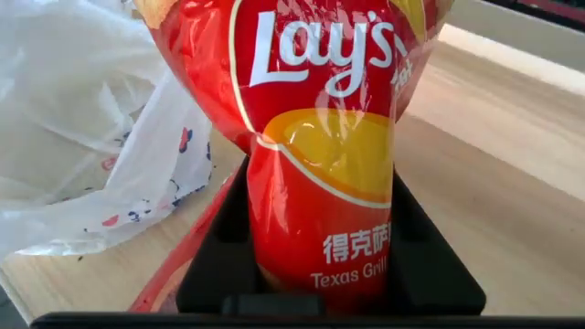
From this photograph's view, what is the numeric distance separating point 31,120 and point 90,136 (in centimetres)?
7.2

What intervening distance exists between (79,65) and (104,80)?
34mm

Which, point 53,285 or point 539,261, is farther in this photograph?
point 539,261

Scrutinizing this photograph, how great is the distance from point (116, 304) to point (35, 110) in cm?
27.6

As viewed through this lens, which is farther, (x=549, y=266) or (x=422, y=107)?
(x=422, y=107)

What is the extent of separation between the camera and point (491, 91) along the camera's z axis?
39.5cm

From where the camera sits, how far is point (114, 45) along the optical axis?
35.9cm

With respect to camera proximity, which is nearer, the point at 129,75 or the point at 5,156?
the point at 5,156

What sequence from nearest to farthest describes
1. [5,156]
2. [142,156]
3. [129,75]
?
[142,156] → [5,156] → [129,75]

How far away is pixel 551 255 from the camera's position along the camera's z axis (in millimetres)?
338

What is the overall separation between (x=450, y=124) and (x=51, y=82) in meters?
0.552

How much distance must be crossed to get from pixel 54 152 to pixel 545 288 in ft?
1.819

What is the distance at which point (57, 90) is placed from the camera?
0.385 meters

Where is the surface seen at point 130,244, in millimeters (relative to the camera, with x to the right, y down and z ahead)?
(-152, 76, 278)

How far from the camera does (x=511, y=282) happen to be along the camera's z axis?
1.008ft

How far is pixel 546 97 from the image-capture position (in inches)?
14.32

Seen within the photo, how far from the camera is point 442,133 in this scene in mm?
456

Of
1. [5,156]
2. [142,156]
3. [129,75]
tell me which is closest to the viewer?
[142,156]

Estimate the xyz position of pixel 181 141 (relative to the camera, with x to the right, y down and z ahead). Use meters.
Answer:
(-0.098, -0.020, 0.263)

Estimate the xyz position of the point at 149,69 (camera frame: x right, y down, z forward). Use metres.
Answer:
(-0.194, -0.128, 0.404)

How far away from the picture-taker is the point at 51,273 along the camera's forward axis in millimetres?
253

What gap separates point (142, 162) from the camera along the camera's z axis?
9.18 inches

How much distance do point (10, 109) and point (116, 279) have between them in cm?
25.3
